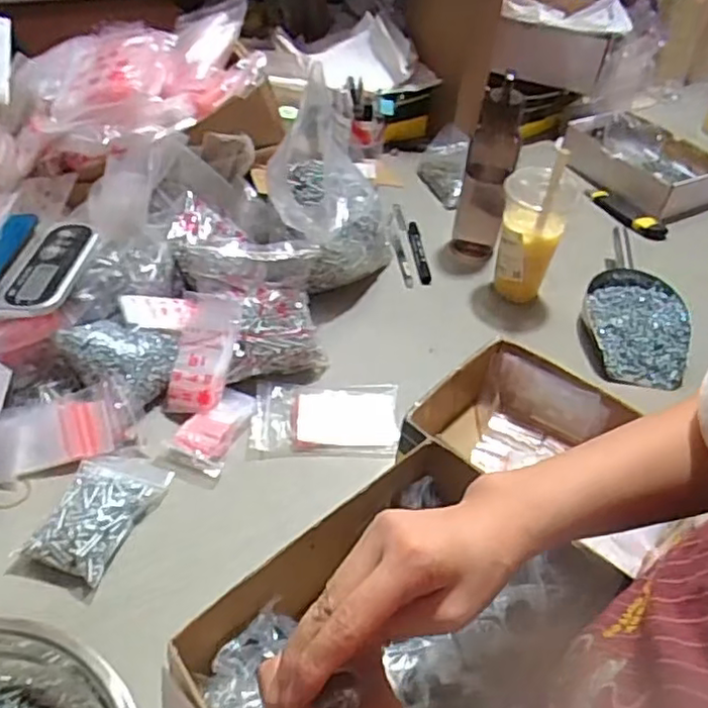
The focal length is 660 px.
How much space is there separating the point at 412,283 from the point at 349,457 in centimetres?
30.1

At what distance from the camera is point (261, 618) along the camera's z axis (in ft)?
1.559

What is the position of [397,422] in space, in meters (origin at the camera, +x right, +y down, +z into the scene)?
(0.046, 0.073, 0.696)

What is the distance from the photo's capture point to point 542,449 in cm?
68.7

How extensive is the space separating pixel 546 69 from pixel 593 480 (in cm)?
101.5

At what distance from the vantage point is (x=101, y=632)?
54.5 centimetres

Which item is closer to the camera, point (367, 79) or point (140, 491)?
point (140, 491)

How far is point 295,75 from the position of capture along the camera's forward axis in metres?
1.035

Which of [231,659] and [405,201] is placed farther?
[405,201]

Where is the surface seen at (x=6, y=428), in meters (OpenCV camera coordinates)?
(-0.328, 0.070, 0.629)

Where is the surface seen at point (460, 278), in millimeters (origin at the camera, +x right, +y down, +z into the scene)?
(146, -104, 897)

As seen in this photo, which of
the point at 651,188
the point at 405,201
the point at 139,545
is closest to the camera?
the point at 139,545

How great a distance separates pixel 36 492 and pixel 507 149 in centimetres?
67.5

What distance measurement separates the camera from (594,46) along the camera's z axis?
118.1cm

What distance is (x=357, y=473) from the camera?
2.188ft

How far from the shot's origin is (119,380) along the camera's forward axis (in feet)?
2.165

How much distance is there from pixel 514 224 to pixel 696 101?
0.900 m

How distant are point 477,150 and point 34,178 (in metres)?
0.548

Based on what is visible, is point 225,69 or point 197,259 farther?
point 225,69

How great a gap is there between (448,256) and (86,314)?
488mm

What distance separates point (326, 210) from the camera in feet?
2.531

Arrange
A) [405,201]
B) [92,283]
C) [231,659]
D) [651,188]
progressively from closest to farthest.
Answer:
[231,659], [92,283], [651,188], [405,201]

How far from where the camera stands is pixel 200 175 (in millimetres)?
825
